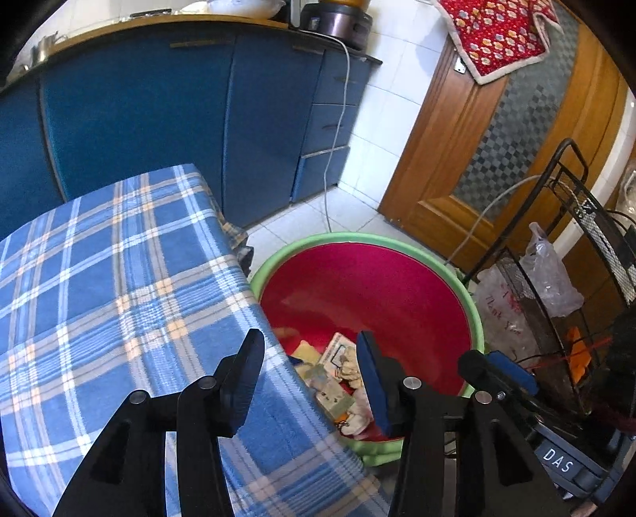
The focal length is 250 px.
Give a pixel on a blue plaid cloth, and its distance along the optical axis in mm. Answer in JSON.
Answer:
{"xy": [119, 286], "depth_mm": 154}

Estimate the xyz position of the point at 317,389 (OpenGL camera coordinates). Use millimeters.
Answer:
(8, -170, -324)

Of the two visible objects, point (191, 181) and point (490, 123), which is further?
point (490, 123)

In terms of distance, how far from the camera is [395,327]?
35.6 cm

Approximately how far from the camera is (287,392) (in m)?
0.138

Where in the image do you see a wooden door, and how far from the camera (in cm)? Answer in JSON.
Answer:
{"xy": [497, 159], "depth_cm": 74.0}

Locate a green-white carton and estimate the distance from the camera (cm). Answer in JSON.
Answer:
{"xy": [332, 392], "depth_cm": 33.2}

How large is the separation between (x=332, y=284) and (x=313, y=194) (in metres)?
0.999

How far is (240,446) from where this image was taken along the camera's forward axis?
110mm

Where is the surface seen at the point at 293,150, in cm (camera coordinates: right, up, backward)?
(-7.2, 48.0, -88.7)

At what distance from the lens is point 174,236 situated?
0.649ft

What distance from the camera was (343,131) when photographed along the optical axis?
1.054m

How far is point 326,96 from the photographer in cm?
78.7

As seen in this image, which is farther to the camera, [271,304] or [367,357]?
[271,304]

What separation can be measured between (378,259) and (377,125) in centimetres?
104.6

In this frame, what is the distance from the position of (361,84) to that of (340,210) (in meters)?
0.670

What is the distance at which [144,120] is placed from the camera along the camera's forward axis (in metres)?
0.368

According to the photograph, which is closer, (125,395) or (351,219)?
(125,395)

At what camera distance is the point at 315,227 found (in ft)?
3.665

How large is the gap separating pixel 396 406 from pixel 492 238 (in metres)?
1.197

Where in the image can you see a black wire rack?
(576, 259)
